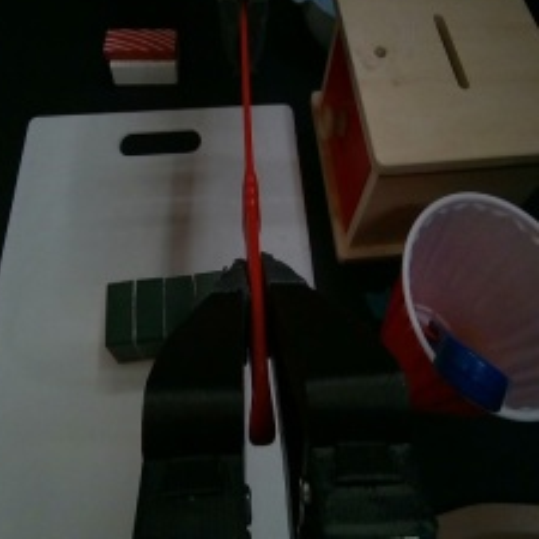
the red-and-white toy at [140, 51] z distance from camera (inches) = 14.8
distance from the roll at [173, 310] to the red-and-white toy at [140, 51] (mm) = 212
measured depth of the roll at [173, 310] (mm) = 273
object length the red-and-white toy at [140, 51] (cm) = 7.1
